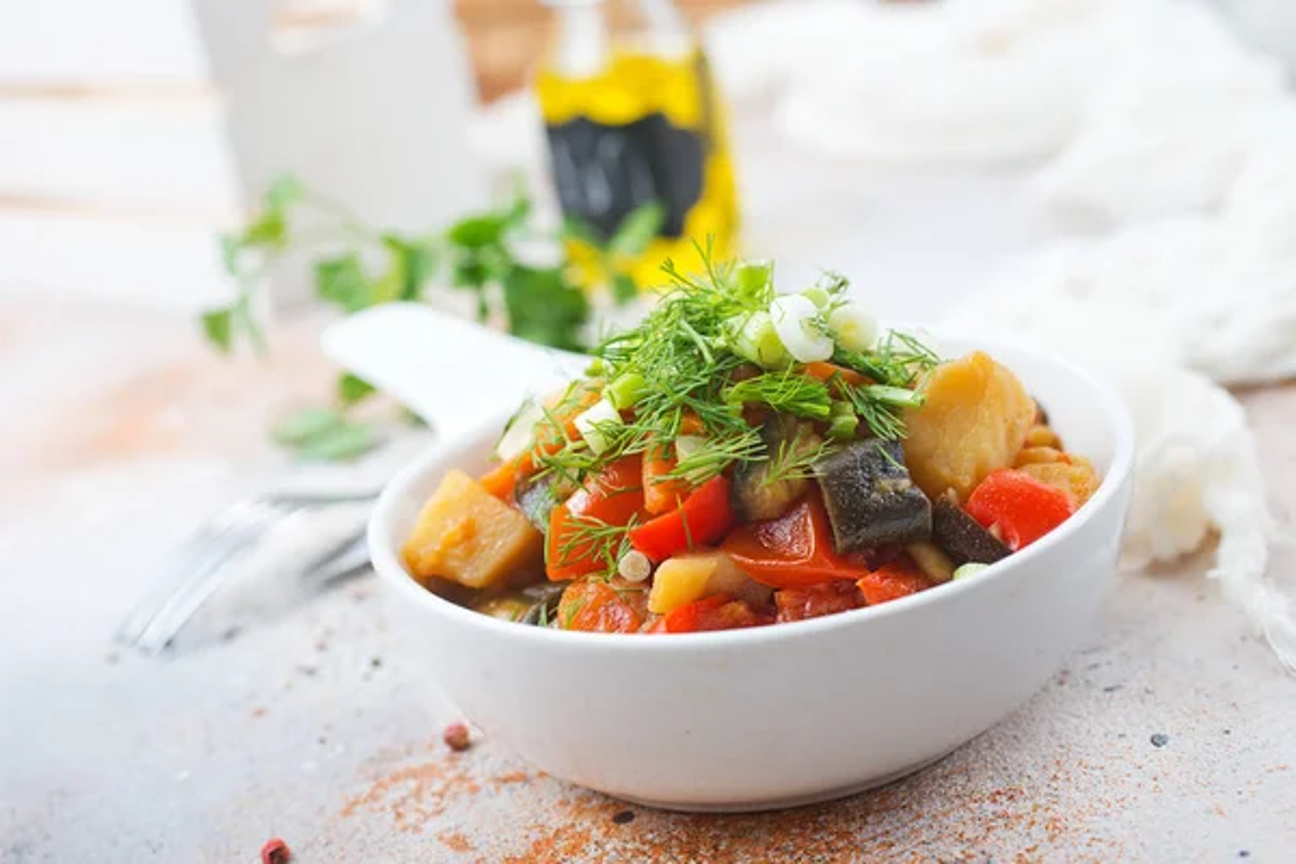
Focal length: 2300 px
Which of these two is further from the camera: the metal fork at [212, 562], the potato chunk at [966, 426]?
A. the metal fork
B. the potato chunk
A
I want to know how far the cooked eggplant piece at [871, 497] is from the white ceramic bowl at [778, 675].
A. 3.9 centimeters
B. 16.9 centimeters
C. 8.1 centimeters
A
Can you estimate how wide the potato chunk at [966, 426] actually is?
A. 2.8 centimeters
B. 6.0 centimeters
A
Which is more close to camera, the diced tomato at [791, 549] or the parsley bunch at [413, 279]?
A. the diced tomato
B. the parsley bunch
A
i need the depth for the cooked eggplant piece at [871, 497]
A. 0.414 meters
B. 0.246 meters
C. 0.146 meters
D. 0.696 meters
A
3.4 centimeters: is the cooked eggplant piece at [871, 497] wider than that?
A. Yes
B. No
B
